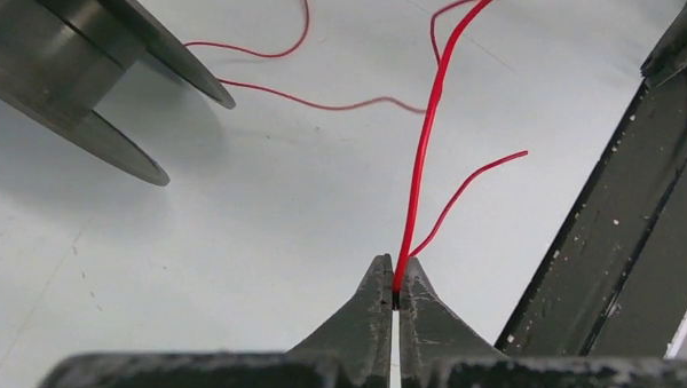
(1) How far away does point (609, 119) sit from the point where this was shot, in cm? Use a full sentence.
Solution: In camera coordinates, point (609, 119) has a depth of 39 centimeters.
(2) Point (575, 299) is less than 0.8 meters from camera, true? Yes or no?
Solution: Yes
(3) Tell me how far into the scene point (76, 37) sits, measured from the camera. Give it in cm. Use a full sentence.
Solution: Point (76, 37) is at a depth of 27 centimeters.
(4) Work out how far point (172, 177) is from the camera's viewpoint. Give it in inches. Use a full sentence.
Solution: Measured from the camera, point (172, 177) is 15 inches away.
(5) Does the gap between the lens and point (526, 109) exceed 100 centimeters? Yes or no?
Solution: No
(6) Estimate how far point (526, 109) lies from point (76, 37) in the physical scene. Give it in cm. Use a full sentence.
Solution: The segment joining point (76, 37) and point (526, 109) has a length of 31 centimeters.
